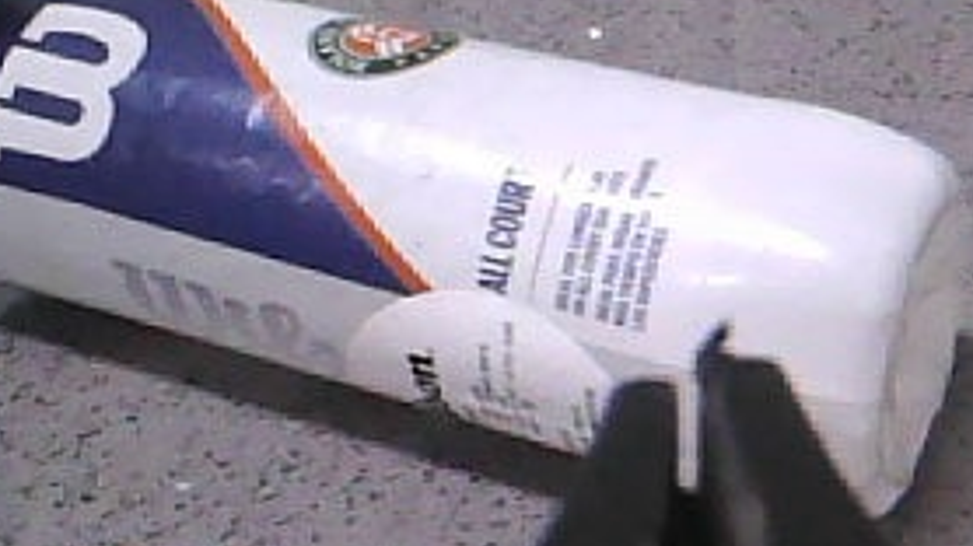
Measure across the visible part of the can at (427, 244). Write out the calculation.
Physical span ~ 6.9 cm
Edges: (396, 397), (469, 40)
Apparent span = sqrt((469 - 396)**2 + (397 - 40)**2) = 364 px
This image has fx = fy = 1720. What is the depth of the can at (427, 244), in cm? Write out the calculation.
Distance = focal length * physical span / apparent span = 1720 * 6.9 / 364 = 32.6 cm
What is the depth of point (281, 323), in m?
0.332
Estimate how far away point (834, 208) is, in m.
0.292
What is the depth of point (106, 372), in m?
0.372
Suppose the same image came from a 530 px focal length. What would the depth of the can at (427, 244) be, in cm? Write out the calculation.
Distance = focal length * physical span / apparent span = 530 * 6.9 / 364 = 10.0 cm
